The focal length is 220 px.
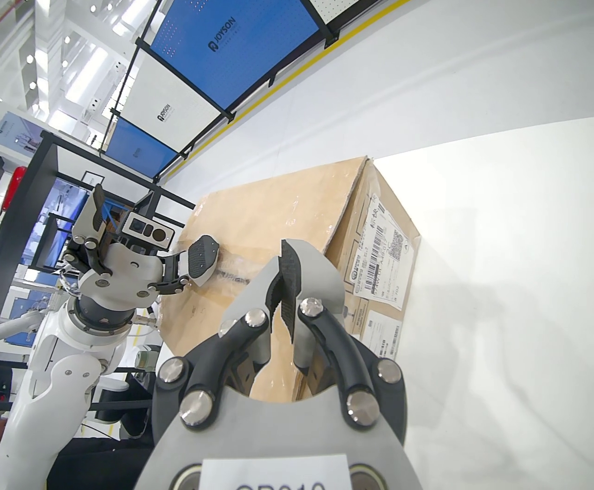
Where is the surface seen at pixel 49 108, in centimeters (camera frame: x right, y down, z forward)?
(-450.7, -259.6, 379.9)

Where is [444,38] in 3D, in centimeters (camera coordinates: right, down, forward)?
(84.2, -113.5, 110.3)

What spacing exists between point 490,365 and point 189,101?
10.315ft

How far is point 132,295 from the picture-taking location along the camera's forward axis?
25.2 cm

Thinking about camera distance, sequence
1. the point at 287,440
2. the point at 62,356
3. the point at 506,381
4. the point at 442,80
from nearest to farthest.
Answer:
the point at 287,440
the point at 506,381
the point at 62,356
the point at 442,80

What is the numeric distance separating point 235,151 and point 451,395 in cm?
245.6

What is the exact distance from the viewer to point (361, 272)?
0.608ft

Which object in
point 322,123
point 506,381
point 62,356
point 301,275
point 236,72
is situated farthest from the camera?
point 236,72

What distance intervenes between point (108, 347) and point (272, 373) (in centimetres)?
24.4

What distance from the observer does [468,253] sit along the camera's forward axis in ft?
0.803

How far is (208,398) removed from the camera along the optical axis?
0.060m

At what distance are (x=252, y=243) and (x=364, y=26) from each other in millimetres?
2223

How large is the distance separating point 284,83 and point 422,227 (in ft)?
7.790

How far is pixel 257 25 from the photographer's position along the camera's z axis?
5.673ft

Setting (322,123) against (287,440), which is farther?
(322,123)

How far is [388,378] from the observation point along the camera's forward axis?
6.7 centimetres

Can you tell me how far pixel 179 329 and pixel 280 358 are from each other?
0.181 metres

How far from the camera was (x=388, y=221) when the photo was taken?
0.208 metres

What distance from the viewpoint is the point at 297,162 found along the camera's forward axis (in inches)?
61.52

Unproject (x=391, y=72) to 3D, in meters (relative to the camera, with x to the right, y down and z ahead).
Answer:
(0.603, -1.033, 1.269)

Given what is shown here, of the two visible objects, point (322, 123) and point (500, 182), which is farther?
point (322, 123)

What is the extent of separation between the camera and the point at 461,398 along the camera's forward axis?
0.687 ft

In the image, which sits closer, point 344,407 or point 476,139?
point 344,407
